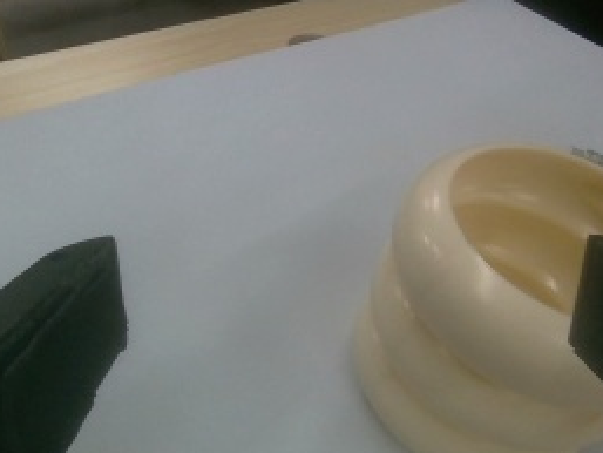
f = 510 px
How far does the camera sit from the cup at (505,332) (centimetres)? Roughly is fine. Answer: The camera is 14cm from the cup at (505,332).
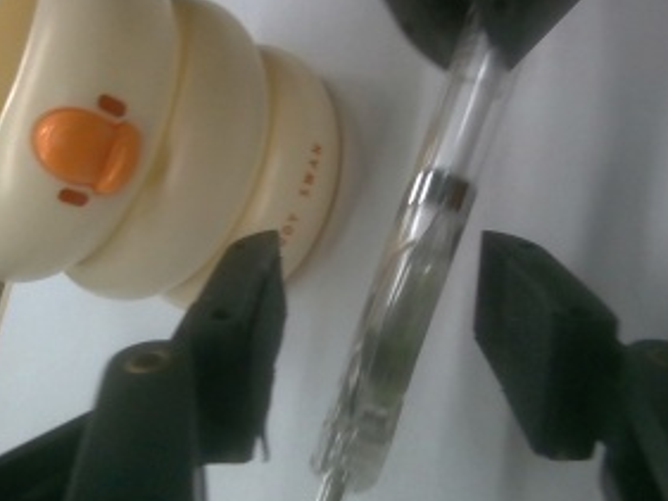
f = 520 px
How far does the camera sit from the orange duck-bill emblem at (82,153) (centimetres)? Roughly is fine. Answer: The camera is 11cm from the orange duck-bill emblem at (82,153).
